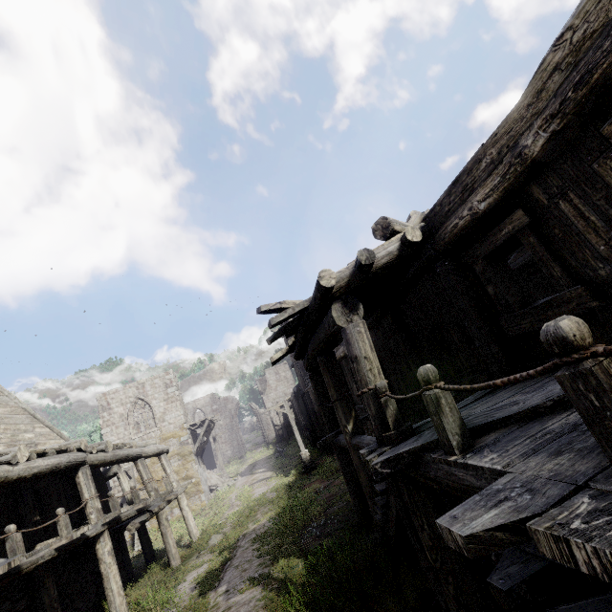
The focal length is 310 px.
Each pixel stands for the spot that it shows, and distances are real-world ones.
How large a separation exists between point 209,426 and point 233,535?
17943 millimetres

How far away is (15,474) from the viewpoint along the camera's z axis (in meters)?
7.93

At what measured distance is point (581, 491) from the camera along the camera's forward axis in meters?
1.48

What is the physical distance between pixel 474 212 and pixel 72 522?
16.6 meters

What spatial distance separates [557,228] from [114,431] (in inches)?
1181

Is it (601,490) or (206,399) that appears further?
(206,399)

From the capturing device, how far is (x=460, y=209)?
474cm

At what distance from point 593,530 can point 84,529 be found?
11.4 meters

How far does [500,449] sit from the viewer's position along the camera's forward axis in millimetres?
2348

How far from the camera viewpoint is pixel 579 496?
4.74ft

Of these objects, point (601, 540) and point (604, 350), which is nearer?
point (601, 540)

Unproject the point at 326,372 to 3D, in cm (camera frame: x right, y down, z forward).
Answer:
(46, 148, 682)

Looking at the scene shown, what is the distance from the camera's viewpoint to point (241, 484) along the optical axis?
2530 centimetres

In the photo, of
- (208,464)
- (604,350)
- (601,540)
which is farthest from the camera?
(208,464)

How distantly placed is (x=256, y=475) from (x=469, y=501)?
28.3 m

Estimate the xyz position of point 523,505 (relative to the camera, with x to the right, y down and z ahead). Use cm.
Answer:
(113, 104, 159)

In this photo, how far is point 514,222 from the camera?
12.8 ft

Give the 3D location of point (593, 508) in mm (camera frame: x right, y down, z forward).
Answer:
(1254, 882, 1335)

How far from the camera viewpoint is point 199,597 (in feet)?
25.7

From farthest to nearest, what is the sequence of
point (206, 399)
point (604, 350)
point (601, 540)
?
point (206, 399)
point (604, 350)
point (601, 540)

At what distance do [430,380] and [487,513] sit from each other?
1.30 m

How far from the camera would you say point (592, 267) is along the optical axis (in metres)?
3.31
